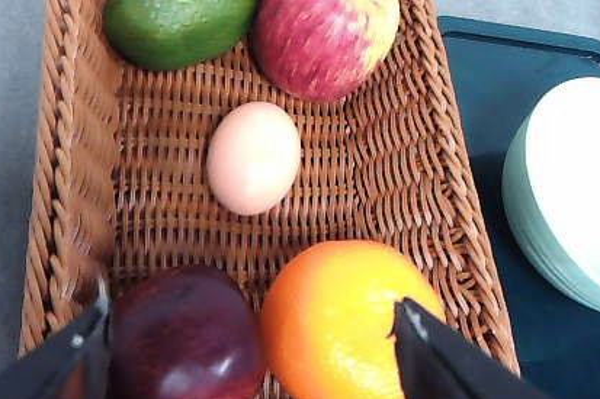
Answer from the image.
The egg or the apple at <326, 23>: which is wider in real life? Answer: The apple
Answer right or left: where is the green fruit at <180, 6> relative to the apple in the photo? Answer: Left
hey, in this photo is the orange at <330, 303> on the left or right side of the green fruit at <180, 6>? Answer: Right
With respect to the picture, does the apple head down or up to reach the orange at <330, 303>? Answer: Down
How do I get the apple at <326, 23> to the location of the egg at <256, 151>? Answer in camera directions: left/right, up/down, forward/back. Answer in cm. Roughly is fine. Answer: Left: 3cm; down: 6cm; back: 1cm
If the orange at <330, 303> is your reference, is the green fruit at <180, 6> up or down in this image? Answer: Up
